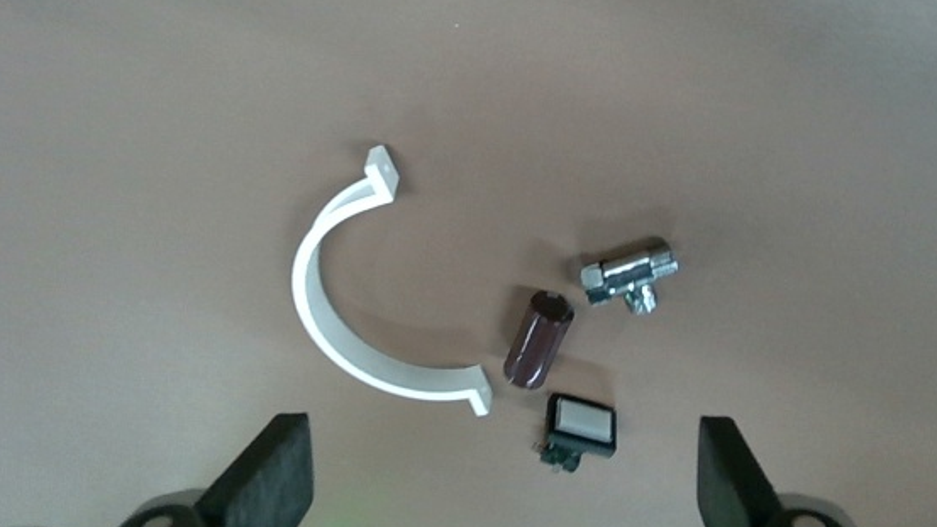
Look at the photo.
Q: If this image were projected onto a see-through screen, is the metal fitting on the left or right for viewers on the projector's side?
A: right
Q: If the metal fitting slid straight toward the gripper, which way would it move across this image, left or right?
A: left
